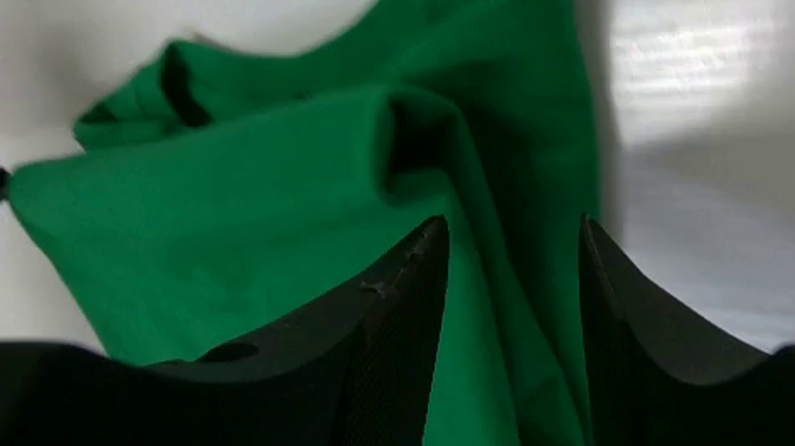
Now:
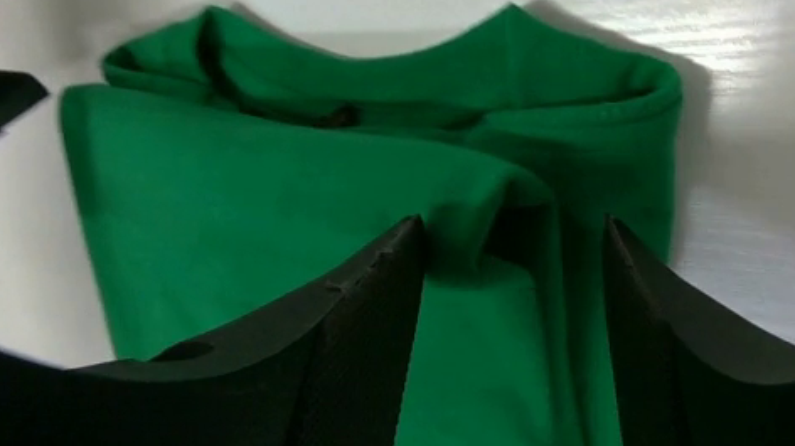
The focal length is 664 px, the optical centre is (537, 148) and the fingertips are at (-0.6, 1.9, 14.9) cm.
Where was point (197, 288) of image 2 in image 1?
[188, 306]
